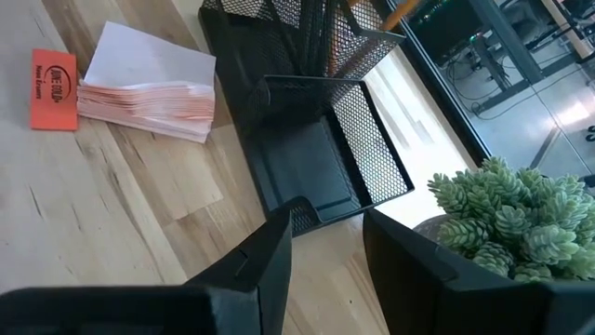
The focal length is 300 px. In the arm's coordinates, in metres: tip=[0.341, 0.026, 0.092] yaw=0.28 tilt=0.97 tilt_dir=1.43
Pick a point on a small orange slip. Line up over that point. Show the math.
Small orange slip: pixel (54, 115)
Spot straight below the gripper: (238, 264)
Offset right in the picture: about -0.113 m
Offset up in the picture: about 0.065 m
Picture right, in the arm's axes = (cos(yaw), sin(yaw)) = (cos(0.28), sin(0.28)) = (0.961, 0.276)
Picture up, in the arm's axes = (-sin(yaw), cos(yaw)) = (-0.276, 0.961)
Move = offset right * picture right + offset up * picture up = -0.113 * (0.961, 0.276) + 0.065 * (-0.276, 0.961) = (-0.127, 0.031) m
Goal = tip + move = (0.341, 0.026) + (-0.127, 0.031) = (0.214, 0.057) m
Distance to move = sqrt((-0.127)^2 + 0.031^2) = 0.131 m
Lined up already (within 0.02 m)? 0.131 >= 0.02, so no
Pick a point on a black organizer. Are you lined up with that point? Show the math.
Black organizer: pixel (325, 164)
Spot straight below the gripper: (238, 264)
Offset right in the picture: about 0.070 m
Offset up in the picture: about 0.092 m
Picture right, in the arm's axes = (cos(yaw), sin(yaw)) = (cos(0.28), sin(0.28)) = (0.961, 0.276)
Picture up, in the arm's axes = (-sin(yaw), cos(yaw)) = (-0.276, 0.961)
Move = offset right * picture right + offset up * picture up = 0.070 * (0.961, 0.276) + 0.092 * (-0.276, 0.961) = (0.042, 0.108) m
Goal = tip + move = (0.341, 0.026) + (0.042, 0.108) = (0.383, 0.134) m
Distance to move = sqrt(0.042^2 + 0.108^2) = 0.116 m
Lined up (within 0.02 m)? 0.116 >= 0.02, so no
